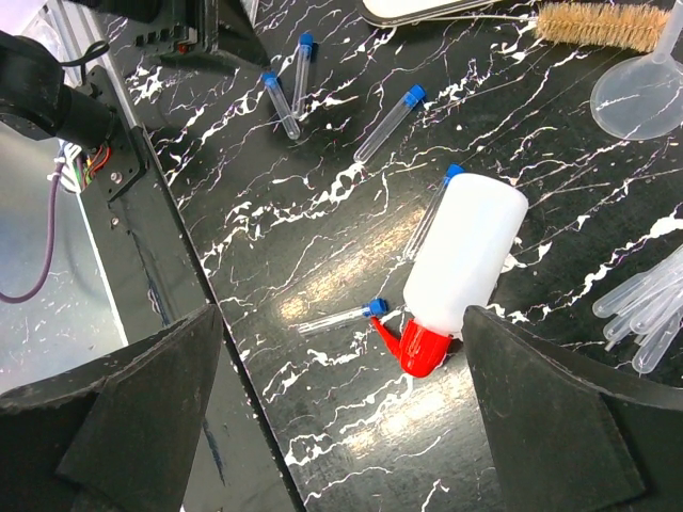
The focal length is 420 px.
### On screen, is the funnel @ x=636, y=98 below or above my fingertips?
Above

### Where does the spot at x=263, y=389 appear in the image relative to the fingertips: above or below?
Below

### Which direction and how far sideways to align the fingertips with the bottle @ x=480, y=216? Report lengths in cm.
9.4 cm to the right

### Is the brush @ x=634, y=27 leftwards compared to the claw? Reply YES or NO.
NO

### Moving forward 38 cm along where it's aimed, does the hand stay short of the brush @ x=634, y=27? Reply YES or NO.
NO

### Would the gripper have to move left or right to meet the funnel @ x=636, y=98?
Right

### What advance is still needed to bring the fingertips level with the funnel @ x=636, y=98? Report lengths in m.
Approximately 0.203 m

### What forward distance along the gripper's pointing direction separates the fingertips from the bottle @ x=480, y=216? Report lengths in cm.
Approximately 12.5 cm

